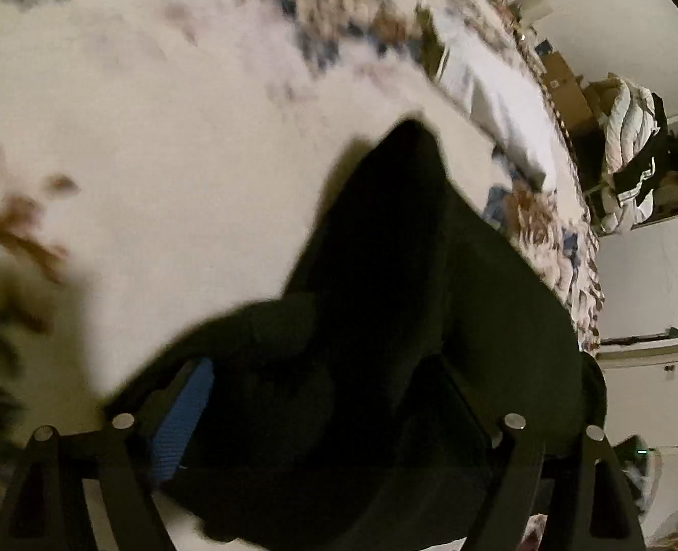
What depth does the camera see pixel (x=505, y=424) at? Give it in centimeters. Just the number.
Answer:
7.2
What depth does the camera see pixel (x=259, y=166) at? Give it in centimeters. Just the number.
Answer:
13.6
Would pixel (x=228, y=311) be farther from the viewpoint than pixel (x=528, y=184)? Yes or no?
Answer:
no
Is pixel (x=238, y=194) at a shallower depth than pixel (x=491, y=425)? Yes or no?
Answer:
no
how far is it pixel (x=528, y=184) to pixel (x=491, y=425)
Give it in centimeters. Just the number.
Answer:
32.4
What depth would a depth sensor at the camera report for pixel (x=180, y=374)? Give it in centimeters. Just the number.
Answer:
8.9
